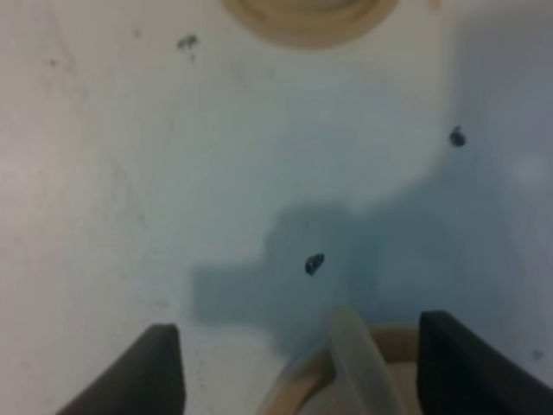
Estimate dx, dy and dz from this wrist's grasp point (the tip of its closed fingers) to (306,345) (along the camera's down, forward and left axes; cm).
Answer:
(2.3, 8.2, -0.8)

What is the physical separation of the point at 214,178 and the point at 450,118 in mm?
89

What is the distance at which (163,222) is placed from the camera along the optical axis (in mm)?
188

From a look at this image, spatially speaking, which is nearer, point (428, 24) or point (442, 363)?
point (442, 363)

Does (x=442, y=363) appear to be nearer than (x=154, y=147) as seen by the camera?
Yes

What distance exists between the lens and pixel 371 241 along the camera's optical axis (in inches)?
7.84

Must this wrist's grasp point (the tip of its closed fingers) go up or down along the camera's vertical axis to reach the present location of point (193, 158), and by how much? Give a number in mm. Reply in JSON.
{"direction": "up", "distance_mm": 47}

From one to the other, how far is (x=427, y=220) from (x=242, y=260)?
0.235 ft

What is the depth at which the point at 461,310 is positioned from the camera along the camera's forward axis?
0.208 meters

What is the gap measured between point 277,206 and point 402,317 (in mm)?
65

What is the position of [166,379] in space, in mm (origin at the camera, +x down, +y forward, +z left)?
(34, 105, 22)

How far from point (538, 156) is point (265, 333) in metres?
0.123

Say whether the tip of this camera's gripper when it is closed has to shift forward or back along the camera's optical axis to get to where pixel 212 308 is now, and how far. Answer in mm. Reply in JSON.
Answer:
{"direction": "forward", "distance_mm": 75}

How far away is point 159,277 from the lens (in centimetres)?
19.1

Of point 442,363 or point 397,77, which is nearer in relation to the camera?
point 442,363

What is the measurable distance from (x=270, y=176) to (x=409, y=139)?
5.4cm

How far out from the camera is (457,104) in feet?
0.639

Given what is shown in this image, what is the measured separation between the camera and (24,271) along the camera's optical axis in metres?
0.183

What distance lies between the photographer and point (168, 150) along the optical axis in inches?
7.27

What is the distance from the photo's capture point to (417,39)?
7.47 inches

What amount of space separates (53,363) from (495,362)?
15.3cm

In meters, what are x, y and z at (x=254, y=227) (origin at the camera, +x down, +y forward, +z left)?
(0.007, 0.193, 0.009)

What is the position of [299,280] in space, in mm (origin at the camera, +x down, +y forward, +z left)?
(27, 198, -8)

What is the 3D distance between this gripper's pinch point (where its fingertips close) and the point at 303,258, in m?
0.078

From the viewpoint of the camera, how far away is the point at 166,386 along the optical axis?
105mm
